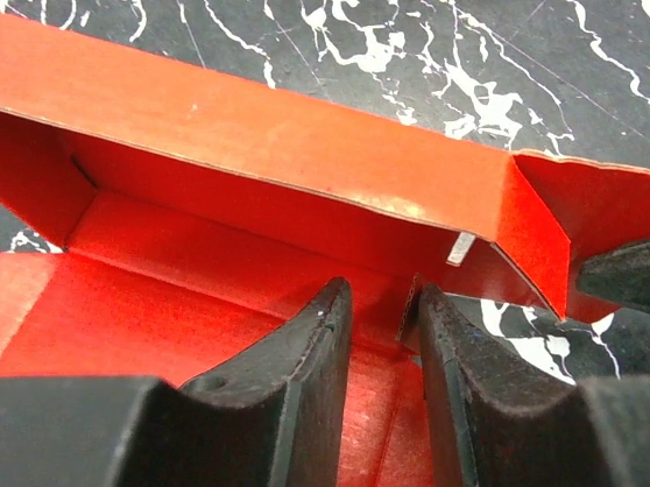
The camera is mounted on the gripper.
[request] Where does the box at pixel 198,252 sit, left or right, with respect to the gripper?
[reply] left
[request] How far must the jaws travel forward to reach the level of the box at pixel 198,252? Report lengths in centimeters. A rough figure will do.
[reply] about 2 centimeters
